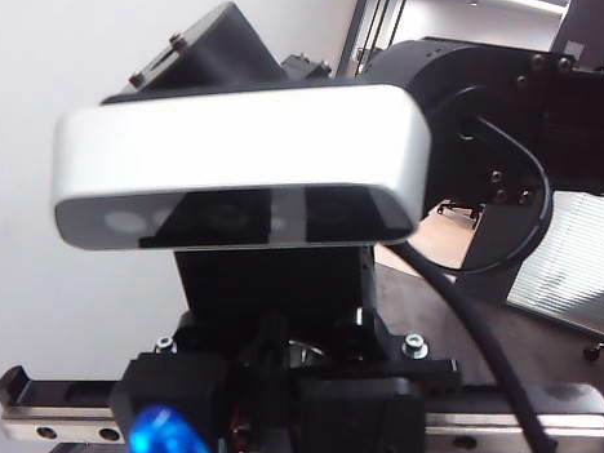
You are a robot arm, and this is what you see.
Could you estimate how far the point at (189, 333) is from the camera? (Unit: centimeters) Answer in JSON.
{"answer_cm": 17.8}
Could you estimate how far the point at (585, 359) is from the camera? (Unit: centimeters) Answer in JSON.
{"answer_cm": 278.4}
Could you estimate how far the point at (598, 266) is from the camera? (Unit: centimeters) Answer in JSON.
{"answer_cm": 285.6}
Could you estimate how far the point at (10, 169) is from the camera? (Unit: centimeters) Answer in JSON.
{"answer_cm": 87.8}
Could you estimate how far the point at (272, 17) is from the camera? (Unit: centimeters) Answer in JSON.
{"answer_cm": 166.7}
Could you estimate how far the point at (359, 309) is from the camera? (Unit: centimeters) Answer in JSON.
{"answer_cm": 17.2}
